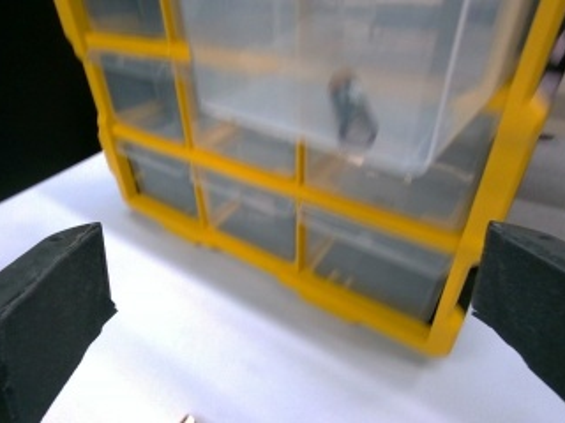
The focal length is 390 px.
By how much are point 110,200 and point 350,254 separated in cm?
35.3

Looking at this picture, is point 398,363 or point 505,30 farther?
point 398,363

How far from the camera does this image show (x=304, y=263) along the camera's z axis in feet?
1.163

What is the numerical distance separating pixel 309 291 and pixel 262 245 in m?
0.066

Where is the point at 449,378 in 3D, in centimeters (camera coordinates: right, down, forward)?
(12.6, 12.6, 29.9)

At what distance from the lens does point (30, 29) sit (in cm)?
87.6

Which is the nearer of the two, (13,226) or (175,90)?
(175,90)

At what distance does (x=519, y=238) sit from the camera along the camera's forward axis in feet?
0.274

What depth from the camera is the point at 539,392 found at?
289mm

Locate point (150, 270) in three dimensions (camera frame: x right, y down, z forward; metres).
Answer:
(-0.140, 0.063, 0.399)

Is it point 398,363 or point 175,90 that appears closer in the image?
point 398,363

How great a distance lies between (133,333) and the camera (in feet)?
1.102

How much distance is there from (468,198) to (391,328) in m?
0.130

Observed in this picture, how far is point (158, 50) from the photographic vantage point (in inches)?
12.31

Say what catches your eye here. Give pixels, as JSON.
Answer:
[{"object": "battery", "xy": [352, 111]}]

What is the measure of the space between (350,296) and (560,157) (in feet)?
5.919

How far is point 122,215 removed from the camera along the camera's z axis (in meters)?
0.479

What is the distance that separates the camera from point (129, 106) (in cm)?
38.5
